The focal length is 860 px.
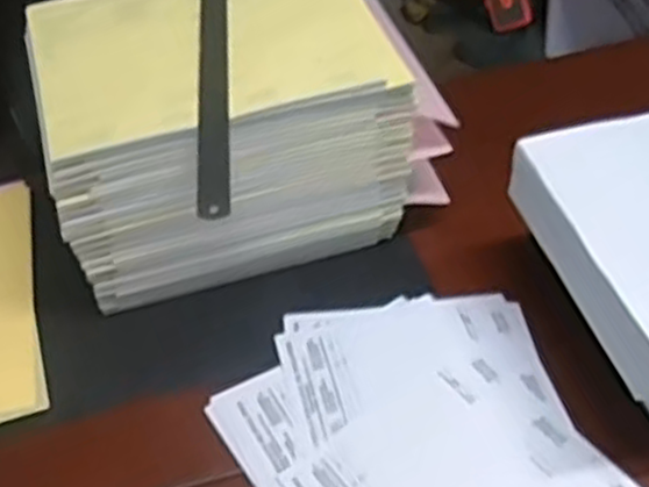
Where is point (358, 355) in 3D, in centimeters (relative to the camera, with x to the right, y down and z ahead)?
(2.9, 9.8, 77.3)

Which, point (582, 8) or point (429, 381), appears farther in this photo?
point (582, 8)

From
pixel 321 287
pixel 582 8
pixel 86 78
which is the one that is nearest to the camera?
pixel 86 78

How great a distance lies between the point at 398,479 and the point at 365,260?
29.9 centimetres

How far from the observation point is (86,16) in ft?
2.467

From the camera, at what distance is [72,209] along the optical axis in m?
0.695

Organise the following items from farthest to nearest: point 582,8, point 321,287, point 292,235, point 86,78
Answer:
1. point 582,8
2. point 321,287
3. point 292,235
4. point 86,78

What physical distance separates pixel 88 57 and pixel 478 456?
46.4cm

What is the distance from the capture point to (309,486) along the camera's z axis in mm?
696

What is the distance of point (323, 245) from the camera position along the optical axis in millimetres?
837

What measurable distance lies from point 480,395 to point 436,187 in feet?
0.695

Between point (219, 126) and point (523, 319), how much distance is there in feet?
1.084

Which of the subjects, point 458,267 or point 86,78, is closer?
point 86,78

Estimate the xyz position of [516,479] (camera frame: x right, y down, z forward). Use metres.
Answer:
(0.147, 0.182, 0.700)

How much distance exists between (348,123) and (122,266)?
0.780 ft

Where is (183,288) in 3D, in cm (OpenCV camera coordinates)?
(-13.6, 4.3, 81.3)

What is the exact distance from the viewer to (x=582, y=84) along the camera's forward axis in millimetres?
1128

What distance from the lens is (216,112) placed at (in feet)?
2.223

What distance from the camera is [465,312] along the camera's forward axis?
2.636ft

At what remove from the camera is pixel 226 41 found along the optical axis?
74.4 cm

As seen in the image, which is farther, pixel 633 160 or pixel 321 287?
pixel 321 287

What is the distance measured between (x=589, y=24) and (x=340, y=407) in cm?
155.3

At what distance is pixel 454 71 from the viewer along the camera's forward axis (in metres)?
2.342
